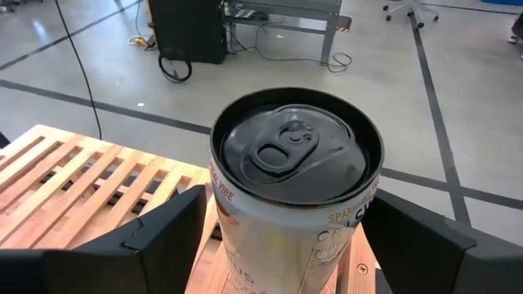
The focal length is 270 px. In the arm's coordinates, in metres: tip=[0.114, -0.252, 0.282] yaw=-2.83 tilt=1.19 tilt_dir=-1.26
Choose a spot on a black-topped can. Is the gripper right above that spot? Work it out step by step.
Black-topped can: pixel (294, 155)
Spot straight below the gripper: (285, 193)
Error right in the picture ≈ 0.001 m
Error up in the picture ≈ -0.007 m, after correcting for the viewing angle (in raw pixels, the point is above the landing spot)
Picture right, in the arm's axes = (cos(yaw), sin(yaw)) = (cos(-2.83), sin(-2.83)) = (-0.952, -0.307)
Picture up, in the arm's axes = (-sin(yaw), cos(yaw)) = (0.307, -0.952)
Move = error right × picture right + error up × picture up = 0.001 × (-0.952, -0.307) + (-0.007) × (0.307, -0.952) = (-0.003, 0.006) m
Target = tip + move = (0.114, -0.252) + (-0.003, 0.006) = (0.111, -0.246) m
Length of the move = √((-0.003)² + 0.006²) = 0.007 m
Lined up (within 0.02 m)? 0.007 < 0.02, so yes
